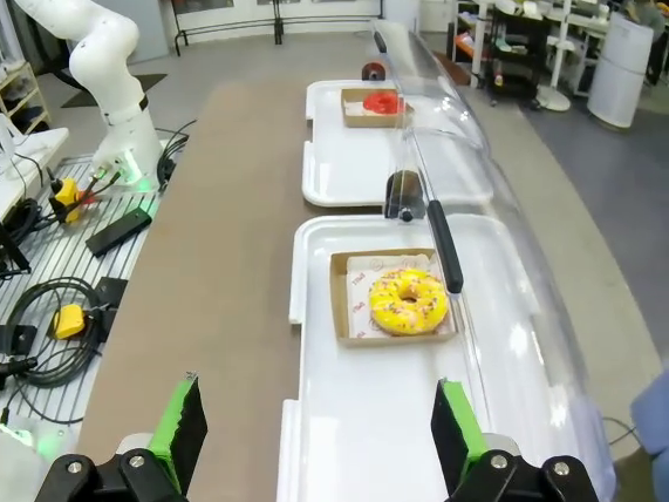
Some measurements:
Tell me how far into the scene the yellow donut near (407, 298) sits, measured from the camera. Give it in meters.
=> 0.499
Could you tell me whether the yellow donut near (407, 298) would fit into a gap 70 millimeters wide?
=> no
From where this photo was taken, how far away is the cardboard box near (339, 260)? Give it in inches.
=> 21.1
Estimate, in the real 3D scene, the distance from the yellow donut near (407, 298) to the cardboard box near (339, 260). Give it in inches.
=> 3.9
